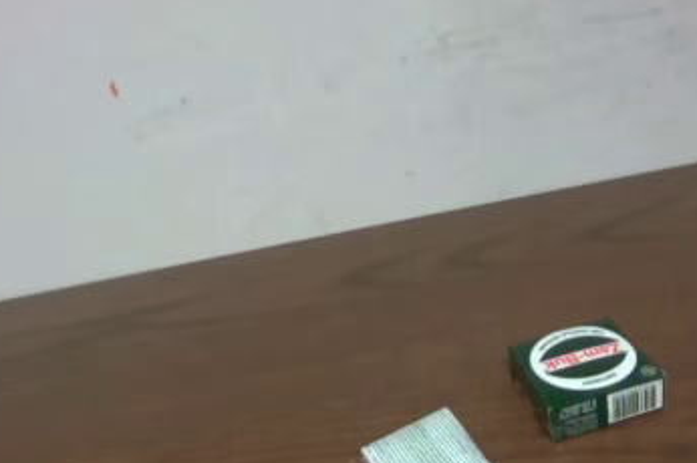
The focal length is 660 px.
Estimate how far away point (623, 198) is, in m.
0.56
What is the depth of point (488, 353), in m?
0.41
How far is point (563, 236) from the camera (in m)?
0.53
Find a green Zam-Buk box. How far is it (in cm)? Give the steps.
Pixel: (587, 375)
Opposite edges: (529, 395), (648, 357)
Size in the image = √((648 − 529)² + (395 − 357)²) = 125 px
True size ≈ 6.5 cm
Distance from the camera = focal length × true size / size in the image = 660 × 6.5 / 125 = 34.3 cm
